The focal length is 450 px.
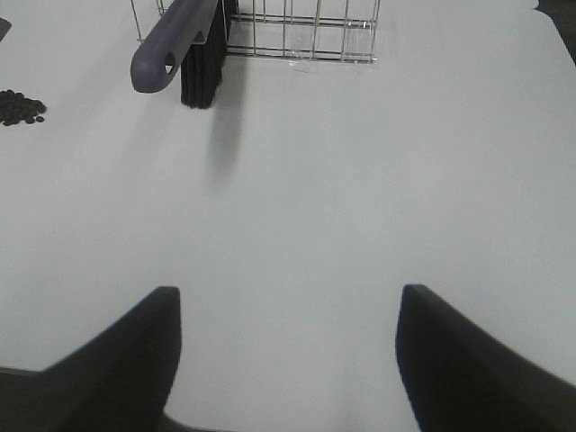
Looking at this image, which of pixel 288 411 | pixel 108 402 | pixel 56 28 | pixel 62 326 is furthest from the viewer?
pixel 56 28

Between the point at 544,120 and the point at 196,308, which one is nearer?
the point at 196,308

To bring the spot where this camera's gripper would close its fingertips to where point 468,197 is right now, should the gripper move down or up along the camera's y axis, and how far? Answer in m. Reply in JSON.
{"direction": "up", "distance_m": 0.034}

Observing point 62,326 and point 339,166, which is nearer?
point 62,326

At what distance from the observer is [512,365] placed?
0.261 feet

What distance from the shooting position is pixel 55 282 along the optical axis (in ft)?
1.215

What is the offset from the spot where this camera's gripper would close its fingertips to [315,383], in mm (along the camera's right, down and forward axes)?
(19, 101, 205)

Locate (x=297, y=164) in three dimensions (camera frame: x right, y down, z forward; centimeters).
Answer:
(0.9, -3.7, 45.7)

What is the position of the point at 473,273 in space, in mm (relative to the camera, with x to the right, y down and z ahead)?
(157, 62, 384)

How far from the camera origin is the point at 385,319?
0.356m

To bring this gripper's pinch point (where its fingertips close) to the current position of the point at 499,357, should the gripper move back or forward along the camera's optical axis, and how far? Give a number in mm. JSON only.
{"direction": "back", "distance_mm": 38}

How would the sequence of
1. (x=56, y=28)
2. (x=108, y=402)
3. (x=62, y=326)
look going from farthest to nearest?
(x=56, y=28)
(x=62, y=326)
(x=108, y=402)

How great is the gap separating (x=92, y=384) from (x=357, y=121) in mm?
456

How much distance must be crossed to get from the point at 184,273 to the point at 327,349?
0.132m

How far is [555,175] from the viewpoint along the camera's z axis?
45.5 centimetres

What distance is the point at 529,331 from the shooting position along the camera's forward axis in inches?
13.93

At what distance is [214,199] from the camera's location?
0.427 meters

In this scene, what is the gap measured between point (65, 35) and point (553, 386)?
653 mm

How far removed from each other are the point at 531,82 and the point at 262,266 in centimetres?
40.7

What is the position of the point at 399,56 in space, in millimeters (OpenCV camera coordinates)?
(141, -183, 575)

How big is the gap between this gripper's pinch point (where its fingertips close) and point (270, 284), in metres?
0.255

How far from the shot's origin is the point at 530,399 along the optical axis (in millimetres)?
68

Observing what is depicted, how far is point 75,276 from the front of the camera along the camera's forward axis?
1.225 ft

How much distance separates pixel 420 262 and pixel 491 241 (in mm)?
71

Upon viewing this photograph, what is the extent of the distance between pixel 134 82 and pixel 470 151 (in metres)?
0.336

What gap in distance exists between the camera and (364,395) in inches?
12.66

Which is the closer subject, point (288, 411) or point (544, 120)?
point (288, 411)
